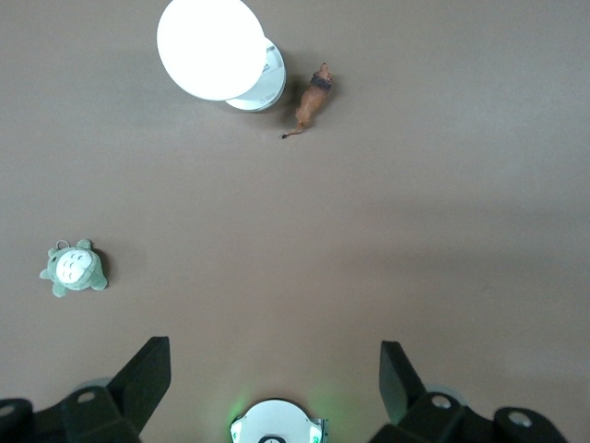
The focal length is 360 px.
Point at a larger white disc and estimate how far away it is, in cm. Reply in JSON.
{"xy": [210, 47], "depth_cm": 38.3}
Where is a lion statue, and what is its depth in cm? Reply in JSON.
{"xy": [312, 101], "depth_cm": 55.3}
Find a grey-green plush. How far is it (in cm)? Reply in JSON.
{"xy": [75, 268], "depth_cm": 61.9}
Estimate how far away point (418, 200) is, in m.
0.641
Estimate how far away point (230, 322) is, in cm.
70.1
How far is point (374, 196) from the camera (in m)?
0.642
